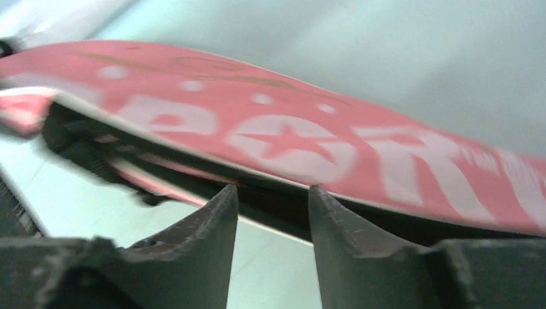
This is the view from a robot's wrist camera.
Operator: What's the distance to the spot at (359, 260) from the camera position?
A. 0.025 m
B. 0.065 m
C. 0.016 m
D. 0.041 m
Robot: B
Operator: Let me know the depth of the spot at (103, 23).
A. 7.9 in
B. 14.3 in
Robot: B
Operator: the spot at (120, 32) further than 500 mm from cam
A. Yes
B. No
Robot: B
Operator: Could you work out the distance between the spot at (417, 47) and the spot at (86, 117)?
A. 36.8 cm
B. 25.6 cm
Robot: A
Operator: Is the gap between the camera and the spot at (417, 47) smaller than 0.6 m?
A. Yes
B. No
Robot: A
